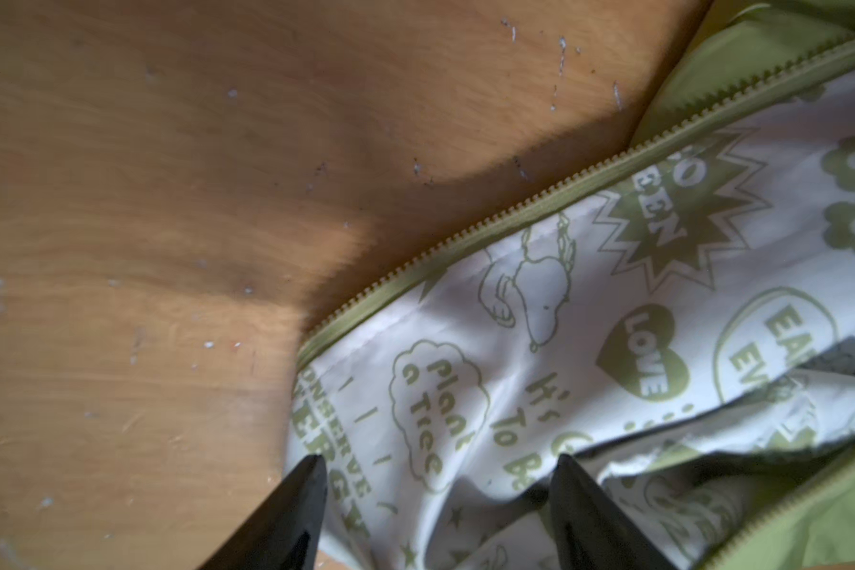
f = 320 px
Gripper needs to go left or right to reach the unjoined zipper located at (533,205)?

For the unjoined zipper located at (533,205), it's right.

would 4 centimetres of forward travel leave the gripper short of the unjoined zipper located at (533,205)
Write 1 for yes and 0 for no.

1

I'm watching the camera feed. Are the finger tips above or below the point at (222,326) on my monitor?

The finger tips appear below the point at (222,326) in the image.

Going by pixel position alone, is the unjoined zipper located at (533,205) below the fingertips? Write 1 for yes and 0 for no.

0.

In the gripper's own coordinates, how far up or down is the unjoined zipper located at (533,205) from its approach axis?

It's 5.9 centimetres up.

